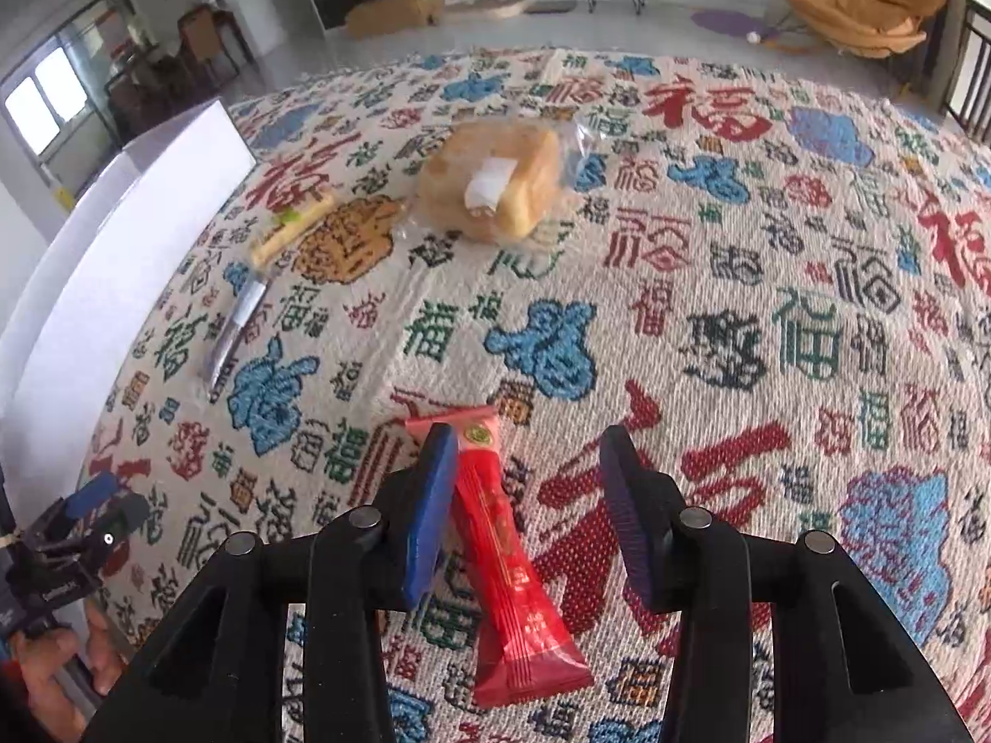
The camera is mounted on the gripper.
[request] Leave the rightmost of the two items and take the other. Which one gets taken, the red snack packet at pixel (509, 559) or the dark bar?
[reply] The dark bar
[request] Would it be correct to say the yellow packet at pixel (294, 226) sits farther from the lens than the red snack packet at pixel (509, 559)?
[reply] Yes
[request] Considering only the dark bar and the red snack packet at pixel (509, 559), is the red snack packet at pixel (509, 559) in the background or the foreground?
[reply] The foreground
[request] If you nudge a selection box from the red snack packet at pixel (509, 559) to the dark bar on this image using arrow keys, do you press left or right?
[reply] Left
